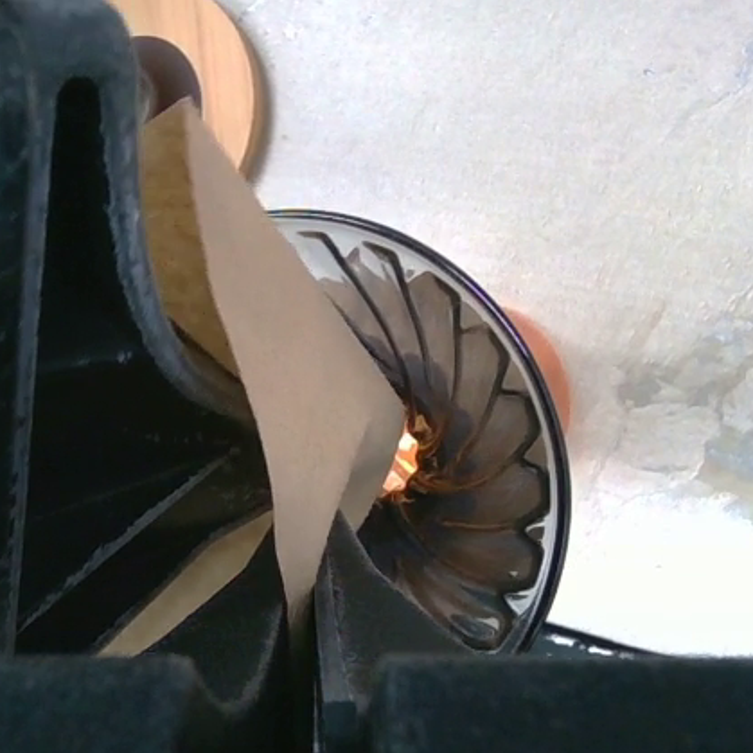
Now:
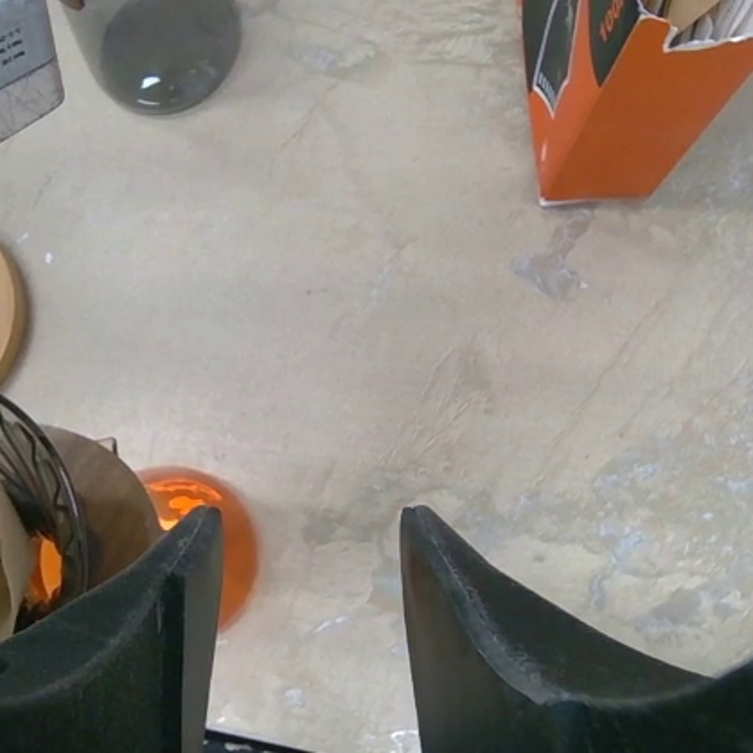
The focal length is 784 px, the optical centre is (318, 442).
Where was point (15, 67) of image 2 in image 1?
moved
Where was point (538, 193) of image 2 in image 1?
out of view
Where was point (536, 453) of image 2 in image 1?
out of view
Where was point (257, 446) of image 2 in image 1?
[563, 280]
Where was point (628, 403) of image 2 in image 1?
out of view
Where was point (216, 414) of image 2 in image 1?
[510, 238]
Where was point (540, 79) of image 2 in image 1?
out of view
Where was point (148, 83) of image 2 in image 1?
out of view
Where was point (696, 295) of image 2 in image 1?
out of view
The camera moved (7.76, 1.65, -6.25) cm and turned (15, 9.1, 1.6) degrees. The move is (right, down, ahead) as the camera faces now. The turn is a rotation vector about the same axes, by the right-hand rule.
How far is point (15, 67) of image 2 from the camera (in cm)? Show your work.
In image 1: it moved, so can't triangulate
Depth by eye ≈ 14.4 cm
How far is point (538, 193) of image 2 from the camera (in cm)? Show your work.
In image 1: out of view, so can't triangulate
Depth by eye ≈ 39.0 cm
